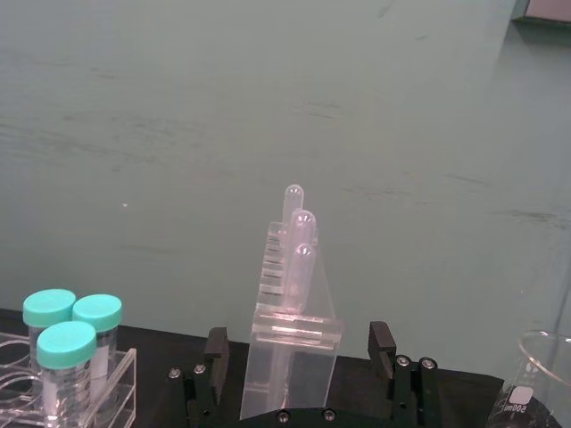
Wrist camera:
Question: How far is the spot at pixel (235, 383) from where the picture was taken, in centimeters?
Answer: 37.3

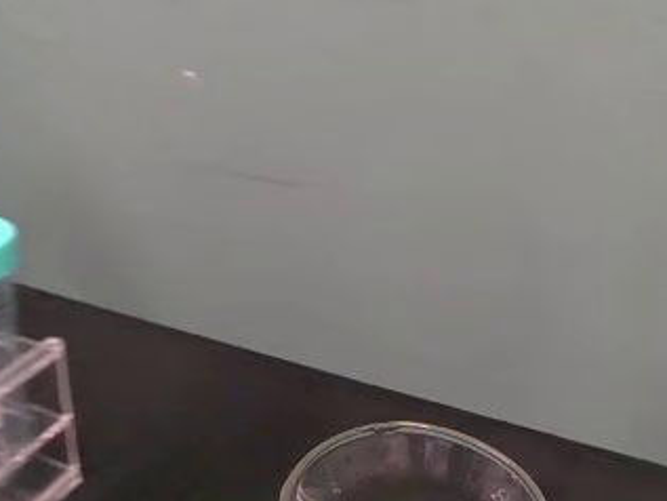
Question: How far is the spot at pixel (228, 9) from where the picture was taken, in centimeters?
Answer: 69.3

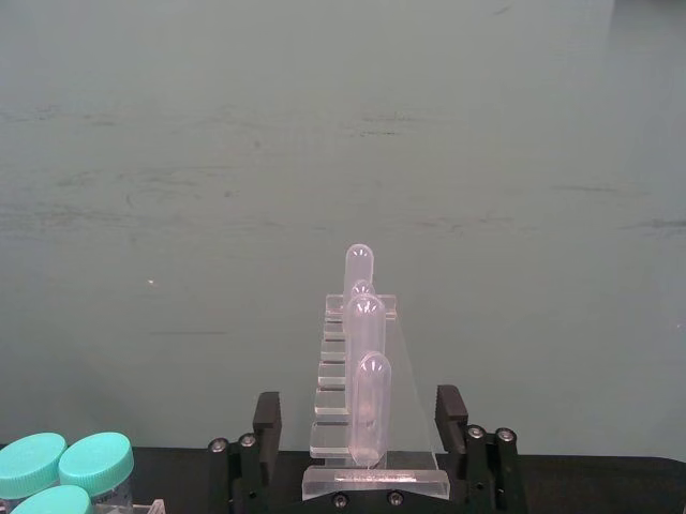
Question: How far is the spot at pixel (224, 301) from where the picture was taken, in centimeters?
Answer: 62.4

